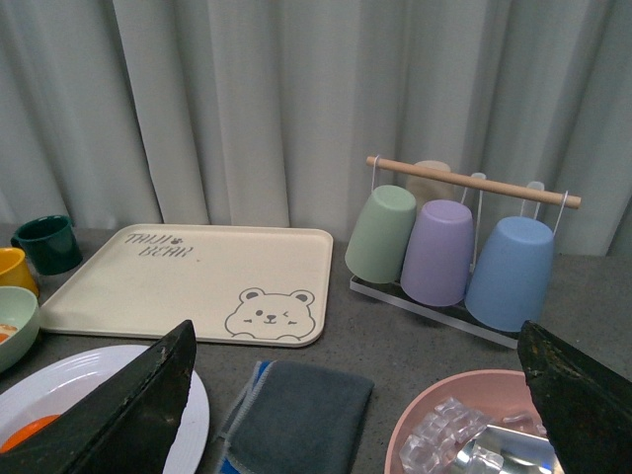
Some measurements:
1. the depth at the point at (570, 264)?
The camera is 24.2 inches from the point at (570, 264).
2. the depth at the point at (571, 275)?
The camera is 23.2 inches from the point at (571, 275).
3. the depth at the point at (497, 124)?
The camera is 23.7 inches from the point at (497, 124).
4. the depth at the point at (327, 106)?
The camera is 22.2 inches from the point at (327, 106).
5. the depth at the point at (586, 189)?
The camera is 23.7 inches from the point at (586, 189).
